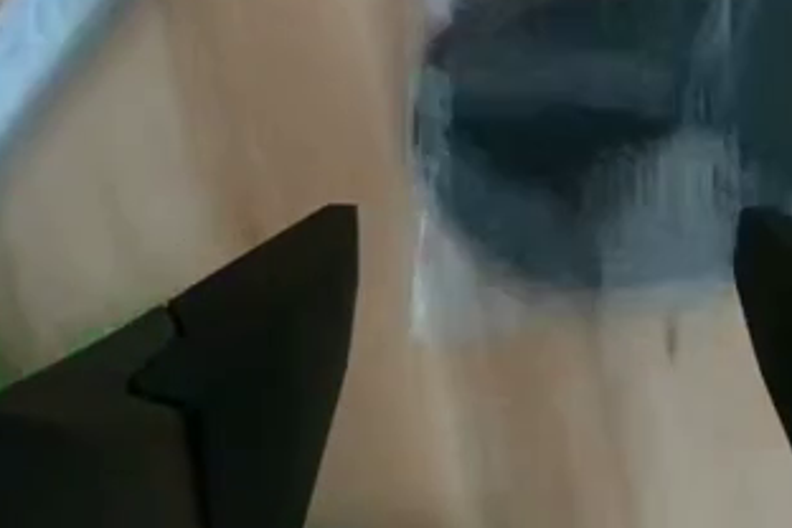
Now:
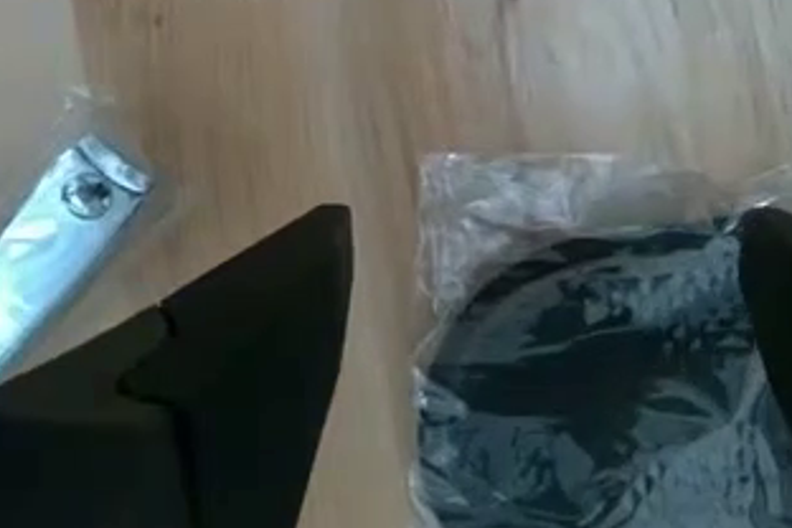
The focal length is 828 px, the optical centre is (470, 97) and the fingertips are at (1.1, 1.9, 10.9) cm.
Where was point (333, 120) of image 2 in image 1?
out of view
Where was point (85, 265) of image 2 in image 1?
out of view
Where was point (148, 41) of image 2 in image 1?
out of view
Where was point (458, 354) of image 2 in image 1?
[448, 45]
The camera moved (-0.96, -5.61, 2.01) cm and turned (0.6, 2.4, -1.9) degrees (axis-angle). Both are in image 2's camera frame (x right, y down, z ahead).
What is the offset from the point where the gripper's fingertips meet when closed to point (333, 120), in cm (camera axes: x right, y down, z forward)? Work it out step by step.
Same point in image 1: out of view, so can't triangulate
Depth by eye ≈ 15.6 cm
Right of the camera = (x - centre x) · depth / focal length = (333 - 470) · 15.6 / 828 = -2.6 cm
Down from the camera = (y - centre y) · depth / focal length = (120 - 97) · 15.6 / 828 = 0.4 cm
From the fingertips = (right, down, depth) - fingertips = (-2.6, 0.4, 15.6) - (1.1, 1.9, 10.9) = (-3.7, -1.5, 4.7) cm
Would closing now pinch that exact spot? no
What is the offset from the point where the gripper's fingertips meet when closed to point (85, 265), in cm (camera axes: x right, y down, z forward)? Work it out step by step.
Same point in image 1: out of view, so can't triangulate
Depth by eye ≈ 15.0 cm
Right of the camera = (x - centre x) · depth / focal length = (85 - 470) · 15.0 / 828 = -7.0 cm
Down from the camera = (y - centre y) · depth / focal length = (265 - 97) · 15.0 / 828 = 3.0 cm
From the fingertips = (right, down, depth) - fingertips = (-7.0, 3.0, 15.0) - (1.1, 1.9, 10.9) = (-8.1, 1.1, 4.1) cm
Would closing now pinch that exact spot? no
